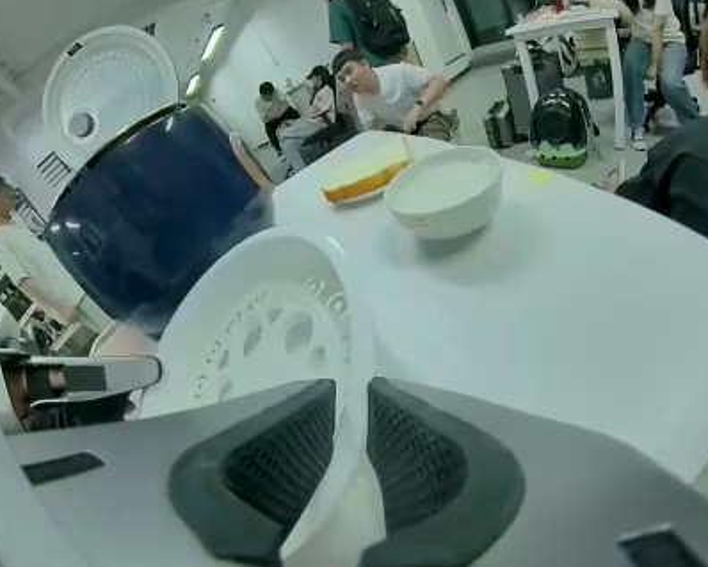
1. In this picture, how far from the camera is the spot at pixel (488, 93)? I need it in feet. Round it.
8 ft
2. Estimate, in the real 3D scene, the distance from the spot at pixel (479, 240) to the spot at pixel (488, 93). I need it in feet. Round it.
11 ft
3. Which of the spot at pixel (479, 240) or the spot at pixel (486, 32) is the shorter distance from the camera?
the spot at pixel (479, 240)
